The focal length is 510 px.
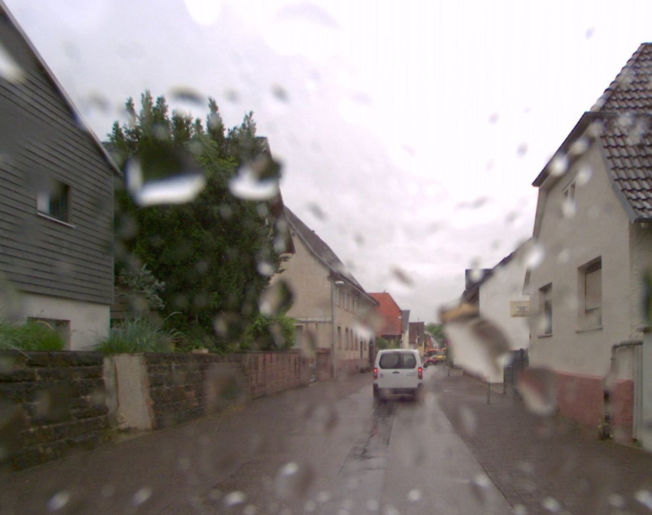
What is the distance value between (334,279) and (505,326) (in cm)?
1249

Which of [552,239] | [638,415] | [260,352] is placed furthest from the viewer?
[260,352]

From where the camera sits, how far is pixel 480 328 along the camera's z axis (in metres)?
26.3

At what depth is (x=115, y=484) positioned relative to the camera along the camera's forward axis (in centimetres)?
569

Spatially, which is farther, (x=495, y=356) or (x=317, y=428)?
(x=495, y=356)

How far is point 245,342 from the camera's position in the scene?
1692cm

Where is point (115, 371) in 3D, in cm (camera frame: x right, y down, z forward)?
(-386, 214, 978)

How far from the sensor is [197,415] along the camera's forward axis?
1120cm

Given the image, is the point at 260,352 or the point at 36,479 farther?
the point at 260,352

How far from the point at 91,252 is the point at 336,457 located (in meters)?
6.34

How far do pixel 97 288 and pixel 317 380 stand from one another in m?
20.0

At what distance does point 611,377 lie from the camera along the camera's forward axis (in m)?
8.17

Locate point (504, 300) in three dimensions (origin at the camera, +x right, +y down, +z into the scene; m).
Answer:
(9.52, 2.26, 26.35)

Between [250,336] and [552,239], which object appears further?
[250,336]

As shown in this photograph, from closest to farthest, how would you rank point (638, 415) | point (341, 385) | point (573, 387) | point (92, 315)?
point (638, 415) → point (573, 387) → point (92, 315) → point (341, 385)

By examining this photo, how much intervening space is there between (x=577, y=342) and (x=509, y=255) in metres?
16.8

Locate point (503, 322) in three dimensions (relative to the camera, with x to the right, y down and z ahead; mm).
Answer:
(9498, 3399, 26161)

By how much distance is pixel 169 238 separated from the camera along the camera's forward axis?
12.9 m

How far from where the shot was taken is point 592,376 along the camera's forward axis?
8991 millimetres

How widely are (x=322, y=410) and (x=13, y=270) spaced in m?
7.78

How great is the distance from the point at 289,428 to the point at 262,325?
28.8 feet

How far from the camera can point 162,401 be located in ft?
32.4

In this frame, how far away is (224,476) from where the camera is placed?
605cm
